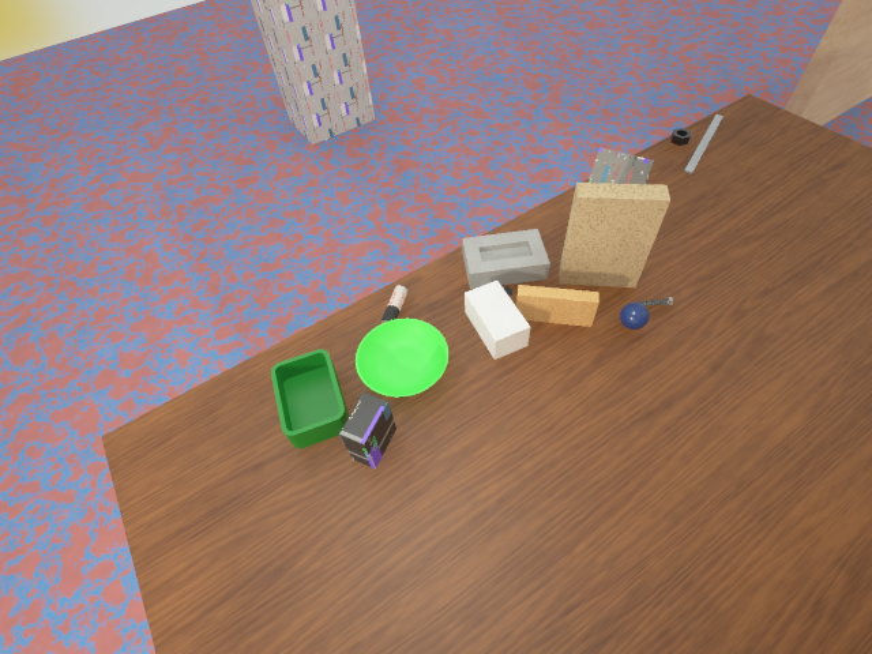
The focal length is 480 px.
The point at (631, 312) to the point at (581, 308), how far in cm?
7.1
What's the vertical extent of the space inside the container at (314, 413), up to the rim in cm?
3.5
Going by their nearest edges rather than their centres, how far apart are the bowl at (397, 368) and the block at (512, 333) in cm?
5.6
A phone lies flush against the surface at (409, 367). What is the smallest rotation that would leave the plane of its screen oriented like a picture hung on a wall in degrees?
90
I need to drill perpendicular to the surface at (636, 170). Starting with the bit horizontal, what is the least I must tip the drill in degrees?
35
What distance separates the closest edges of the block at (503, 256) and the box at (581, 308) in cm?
5.3
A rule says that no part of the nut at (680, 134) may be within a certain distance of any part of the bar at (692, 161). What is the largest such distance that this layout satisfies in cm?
2.0
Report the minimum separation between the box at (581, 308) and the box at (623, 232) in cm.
6.1
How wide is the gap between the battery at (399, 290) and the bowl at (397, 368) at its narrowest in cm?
1.2
